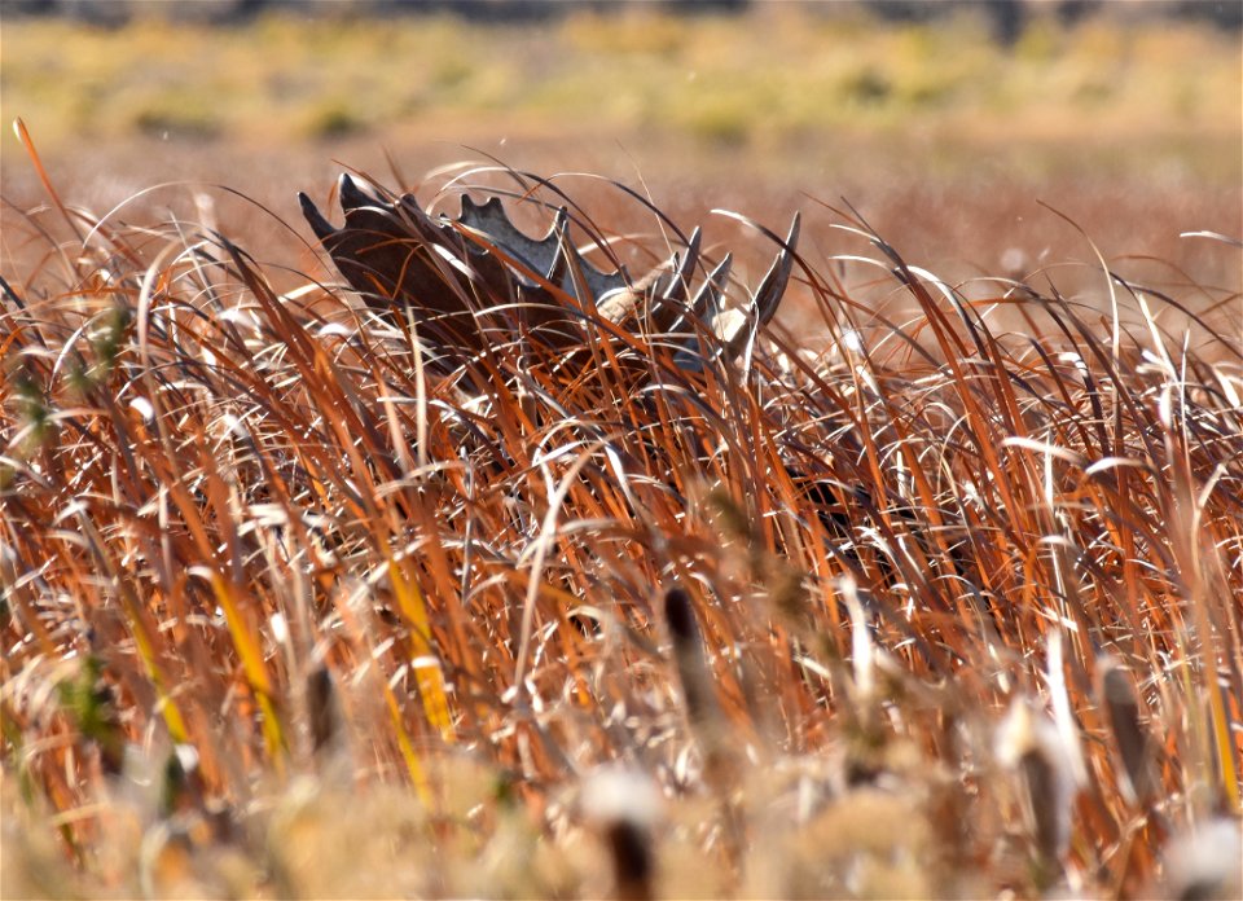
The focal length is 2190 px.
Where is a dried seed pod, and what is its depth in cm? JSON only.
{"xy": [1128, 729], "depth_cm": 247.9}
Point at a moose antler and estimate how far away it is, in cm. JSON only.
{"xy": [527, 276], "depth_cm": 338.7}
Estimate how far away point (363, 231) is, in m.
3.557
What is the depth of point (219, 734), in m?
2.660
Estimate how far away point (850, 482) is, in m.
3.423
